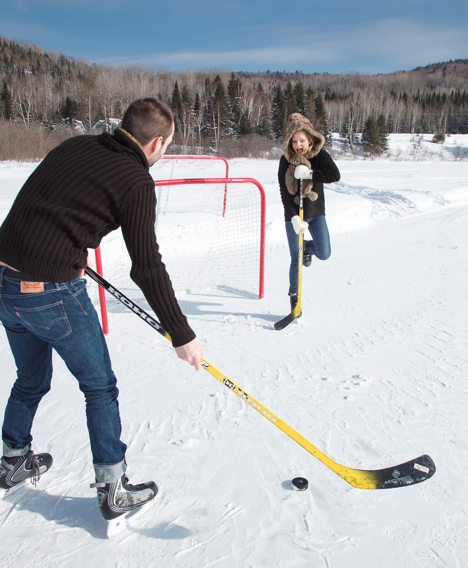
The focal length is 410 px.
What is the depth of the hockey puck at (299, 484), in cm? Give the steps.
Edge pixels: (291, 484), (308, 484)
Actual size ~ 8.7 cm
Size in the image = 308 - 291 = 17 px
Distance from the camera = focal length * actual size / size in the image = 410 * 8.7 / 17 = 209.8 cm
